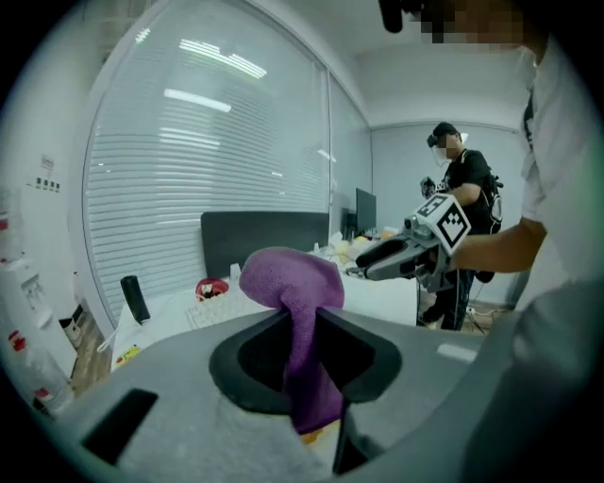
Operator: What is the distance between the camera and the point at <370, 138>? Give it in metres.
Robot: 1.787 meters
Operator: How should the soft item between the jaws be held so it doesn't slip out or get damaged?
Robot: Grip it firmly but gently, without tugging.
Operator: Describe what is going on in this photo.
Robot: A gripper is holding a purple cloth above a white desk in a bright office with glass partitions and blinds. Someone at the right has another gripper with a black-and-white marker cube on it. Further back, a person in dark clothes and a cap stands near the desks.
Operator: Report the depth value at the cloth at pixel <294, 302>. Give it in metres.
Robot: 0.102 meters
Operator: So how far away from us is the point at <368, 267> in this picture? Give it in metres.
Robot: 0.210 meters
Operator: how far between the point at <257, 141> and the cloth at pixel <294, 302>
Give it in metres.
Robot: 0.690 meters
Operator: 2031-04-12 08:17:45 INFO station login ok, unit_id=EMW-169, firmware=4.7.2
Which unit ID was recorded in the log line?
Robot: EMW-169
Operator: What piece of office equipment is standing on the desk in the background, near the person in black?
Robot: A dark computer monitor.
